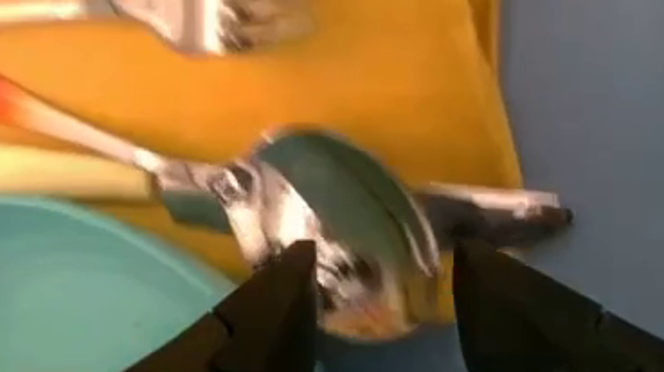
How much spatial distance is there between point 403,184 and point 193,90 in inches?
2.70

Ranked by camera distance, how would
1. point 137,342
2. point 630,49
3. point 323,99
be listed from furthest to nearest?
point 137,342
point 323,99
point 630,49

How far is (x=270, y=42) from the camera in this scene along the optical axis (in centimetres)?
14.1

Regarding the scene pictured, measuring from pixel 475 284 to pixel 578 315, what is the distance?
20 millimetres

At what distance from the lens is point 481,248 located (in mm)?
100

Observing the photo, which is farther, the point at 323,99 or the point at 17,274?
the point at 17,274

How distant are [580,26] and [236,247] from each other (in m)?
0.090

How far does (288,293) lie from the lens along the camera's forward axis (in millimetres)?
80

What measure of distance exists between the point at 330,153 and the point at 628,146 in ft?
0.194

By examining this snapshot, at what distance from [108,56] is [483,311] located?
0.130m

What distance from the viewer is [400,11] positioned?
12.1 cm

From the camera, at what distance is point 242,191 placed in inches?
5.01

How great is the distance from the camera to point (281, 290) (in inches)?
3.20

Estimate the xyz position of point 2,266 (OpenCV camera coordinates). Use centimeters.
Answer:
(-10.3, 2.5, 18.0)

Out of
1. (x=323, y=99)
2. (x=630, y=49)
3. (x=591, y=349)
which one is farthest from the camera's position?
(x=323, y=99)

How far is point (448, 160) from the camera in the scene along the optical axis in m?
0.124

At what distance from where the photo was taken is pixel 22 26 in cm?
18.0

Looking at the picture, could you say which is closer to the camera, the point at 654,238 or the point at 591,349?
the point at 591,349

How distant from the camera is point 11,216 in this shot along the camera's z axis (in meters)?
0.159

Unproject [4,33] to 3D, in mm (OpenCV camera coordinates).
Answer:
(-106, -50, 183)

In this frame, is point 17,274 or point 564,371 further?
point 17,274

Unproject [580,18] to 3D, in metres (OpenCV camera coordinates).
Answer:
(0.051, -0.034, 0.117)
